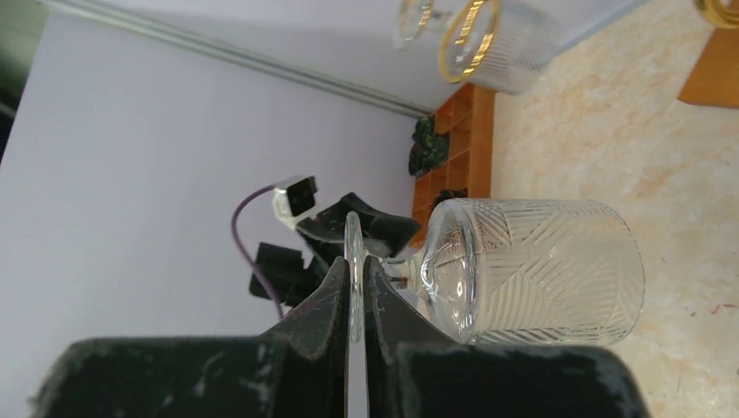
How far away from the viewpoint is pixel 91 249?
0.78 meters

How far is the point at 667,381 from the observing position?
1.231 ft

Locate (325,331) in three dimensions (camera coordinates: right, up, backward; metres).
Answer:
(-0.009, -0.025, -0.077)

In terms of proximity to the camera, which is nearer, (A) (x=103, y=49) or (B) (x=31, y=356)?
(B) (x=31, y=356)

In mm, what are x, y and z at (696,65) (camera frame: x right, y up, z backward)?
(348, 155, -396)

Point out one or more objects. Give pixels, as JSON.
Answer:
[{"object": "wine glass", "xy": [532, 270]}]

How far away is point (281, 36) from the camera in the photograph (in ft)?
2.61

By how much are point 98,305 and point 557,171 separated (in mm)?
911

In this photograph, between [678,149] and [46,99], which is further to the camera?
[46,99]

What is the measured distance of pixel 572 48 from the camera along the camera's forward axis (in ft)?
1.99

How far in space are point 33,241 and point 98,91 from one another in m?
0.34

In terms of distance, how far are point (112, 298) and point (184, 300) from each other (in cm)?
13.8

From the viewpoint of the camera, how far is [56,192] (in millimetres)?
766

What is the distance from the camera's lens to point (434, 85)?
0.89 meters

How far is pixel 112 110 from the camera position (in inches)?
31.77

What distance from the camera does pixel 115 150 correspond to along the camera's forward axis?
0.80 metres

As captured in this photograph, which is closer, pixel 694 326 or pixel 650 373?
pixel 694 326

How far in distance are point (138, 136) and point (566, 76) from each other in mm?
854
